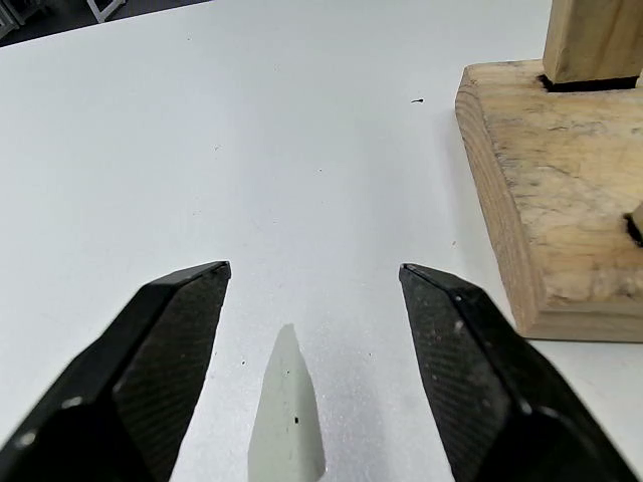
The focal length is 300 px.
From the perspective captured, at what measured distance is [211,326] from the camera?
0.086 metres

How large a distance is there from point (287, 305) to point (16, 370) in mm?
117

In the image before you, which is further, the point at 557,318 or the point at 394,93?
the point at 394,93

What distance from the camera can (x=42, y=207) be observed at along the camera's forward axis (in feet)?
0.592

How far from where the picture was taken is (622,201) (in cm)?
10.3

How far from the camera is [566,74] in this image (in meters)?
0.136

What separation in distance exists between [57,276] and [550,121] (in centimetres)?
23.9

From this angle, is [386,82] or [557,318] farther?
[386,82]

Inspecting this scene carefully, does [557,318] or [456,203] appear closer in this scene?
[557,318]

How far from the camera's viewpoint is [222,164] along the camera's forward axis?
0.181m

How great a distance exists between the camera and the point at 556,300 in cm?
8.9

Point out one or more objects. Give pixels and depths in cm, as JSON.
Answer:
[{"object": "seat board", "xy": [563, 201], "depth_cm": 10.6}]

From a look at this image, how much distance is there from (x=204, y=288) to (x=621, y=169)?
0.150m

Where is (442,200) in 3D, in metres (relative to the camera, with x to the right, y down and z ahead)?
(0.058, -0.027, 0.145)

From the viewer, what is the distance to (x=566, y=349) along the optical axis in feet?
0.340

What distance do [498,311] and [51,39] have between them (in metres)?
0.527

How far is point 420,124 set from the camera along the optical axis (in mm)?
179

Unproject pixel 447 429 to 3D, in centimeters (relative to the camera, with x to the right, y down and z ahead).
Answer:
(2.8, 3.8, 6.8)
